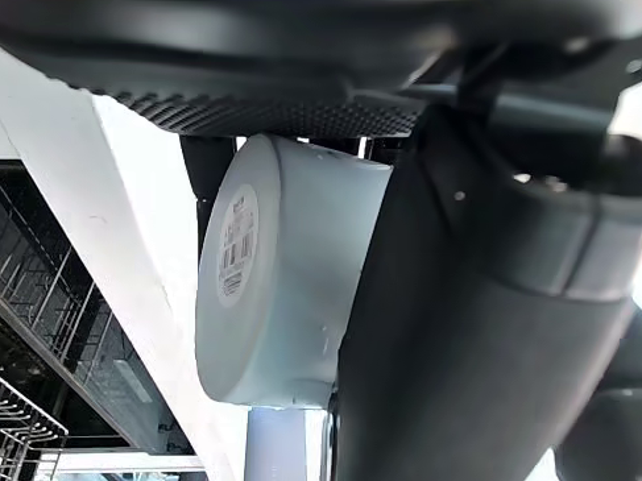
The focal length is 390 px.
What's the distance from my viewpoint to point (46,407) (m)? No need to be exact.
0.49 m

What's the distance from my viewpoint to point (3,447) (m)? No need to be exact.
0.56 m

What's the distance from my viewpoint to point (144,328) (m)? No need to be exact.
0.27 m

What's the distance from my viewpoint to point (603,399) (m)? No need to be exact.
0.18 m

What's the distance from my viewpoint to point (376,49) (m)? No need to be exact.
0.05 m

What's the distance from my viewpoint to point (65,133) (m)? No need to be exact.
0.15 m

